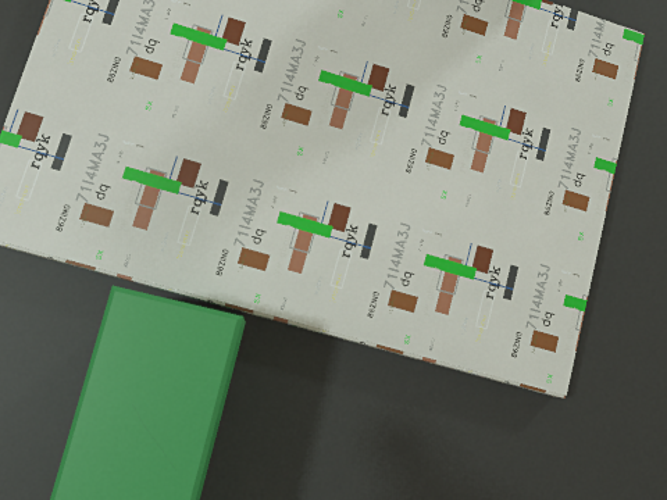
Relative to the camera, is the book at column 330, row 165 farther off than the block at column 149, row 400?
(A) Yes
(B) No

A

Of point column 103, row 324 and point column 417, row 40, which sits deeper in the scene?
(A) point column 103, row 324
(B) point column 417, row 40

B

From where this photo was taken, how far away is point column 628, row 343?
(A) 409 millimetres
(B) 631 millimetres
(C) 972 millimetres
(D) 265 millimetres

D

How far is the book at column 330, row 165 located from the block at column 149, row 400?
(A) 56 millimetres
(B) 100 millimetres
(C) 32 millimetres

B

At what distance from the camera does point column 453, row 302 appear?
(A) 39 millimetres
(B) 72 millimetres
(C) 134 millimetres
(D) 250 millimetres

D

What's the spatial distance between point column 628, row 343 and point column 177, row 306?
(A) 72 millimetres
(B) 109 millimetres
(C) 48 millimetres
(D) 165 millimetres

D

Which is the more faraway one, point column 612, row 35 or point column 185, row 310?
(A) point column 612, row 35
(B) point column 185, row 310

A

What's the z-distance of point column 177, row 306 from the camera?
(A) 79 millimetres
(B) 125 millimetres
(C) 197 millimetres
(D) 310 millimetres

C

